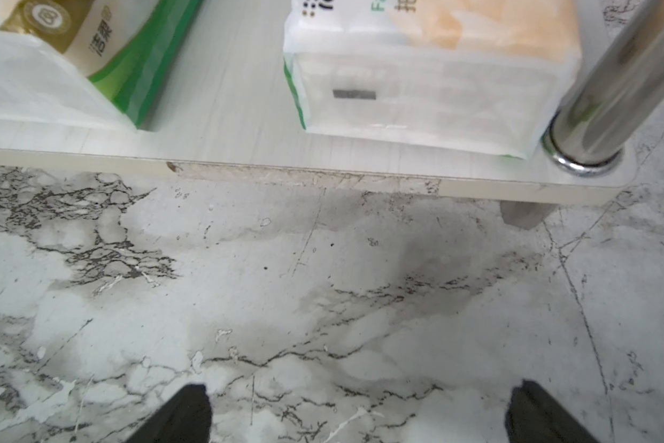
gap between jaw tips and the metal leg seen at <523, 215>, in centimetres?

13.5 cm.

